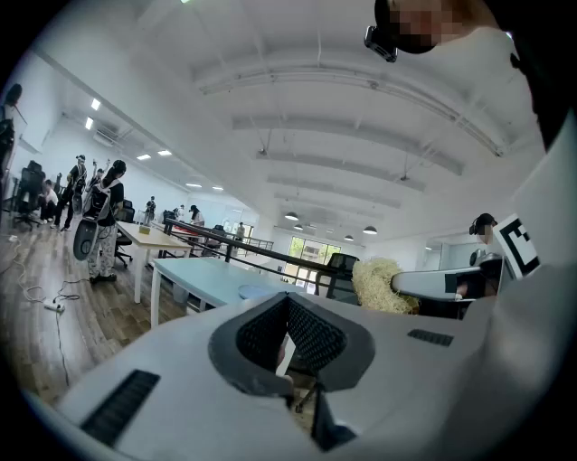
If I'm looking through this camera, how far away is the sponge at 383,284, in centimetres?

around 14.8 cm

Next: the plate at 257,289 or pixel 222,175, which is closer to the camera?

the plate at 257,289

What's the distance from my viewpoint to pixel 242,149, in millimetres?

around 3535 mm

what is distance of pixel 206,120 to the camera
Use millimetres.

around 2043 mm

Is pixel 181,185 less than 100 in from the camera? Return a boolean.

false

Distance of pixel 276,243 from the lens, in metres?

around 6.639 m

